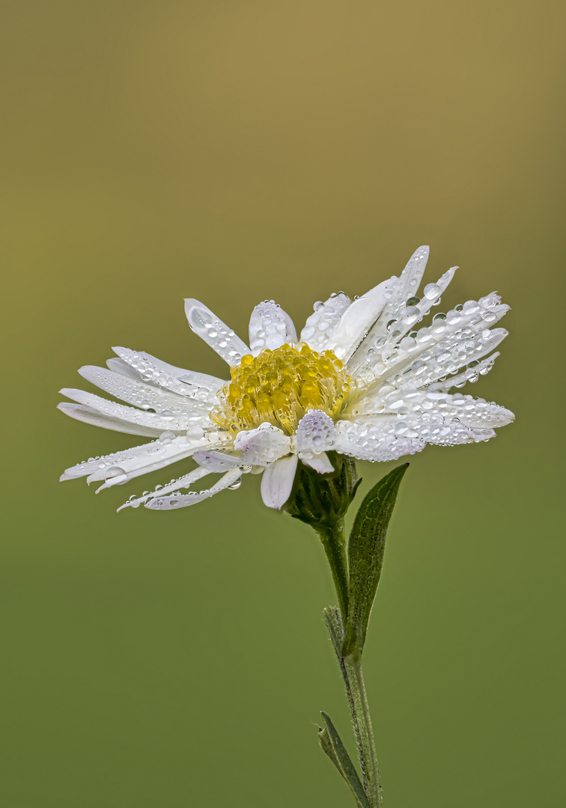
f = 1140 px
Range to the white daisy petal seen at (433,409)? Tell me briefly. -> Close to 2 inches.
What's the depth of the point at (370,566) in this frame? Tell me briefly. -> About 2 inches from the camera.
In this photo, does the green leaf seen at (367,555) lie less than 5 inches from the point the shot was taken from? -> yes
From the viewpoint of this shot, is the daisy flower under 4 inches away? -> yes
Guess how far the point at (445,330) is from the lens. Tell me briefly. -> 2 inches from the camera.
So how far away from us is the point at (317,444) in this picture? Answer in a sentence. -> It's 2 inches away.
